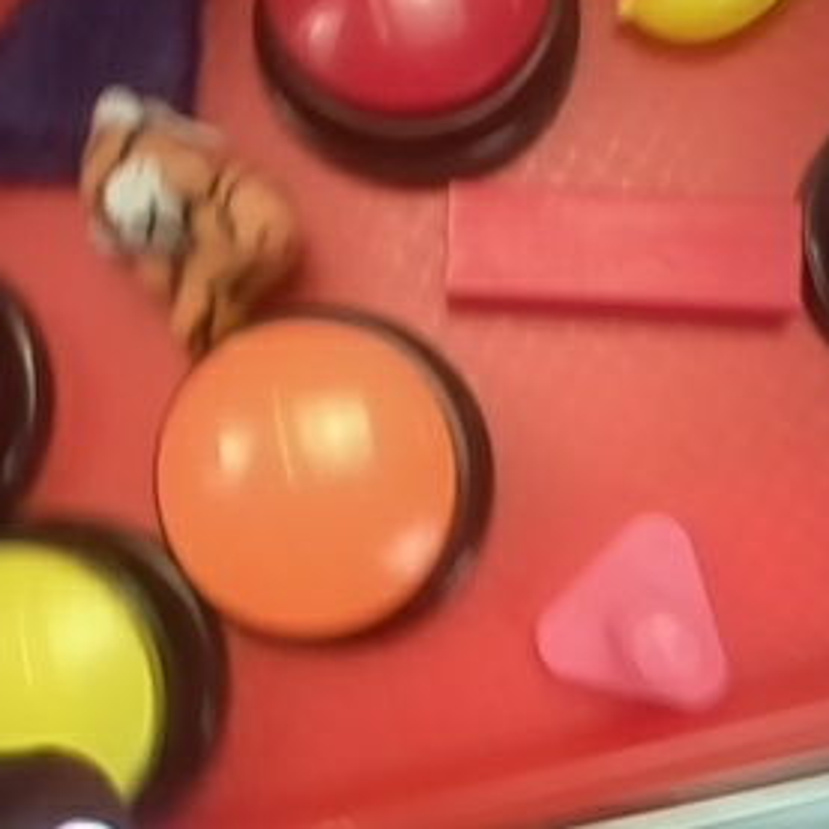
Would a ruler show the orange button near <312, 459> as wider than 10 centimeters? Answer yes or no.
no

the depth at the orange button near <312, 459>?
The depth is 0.235 meters.

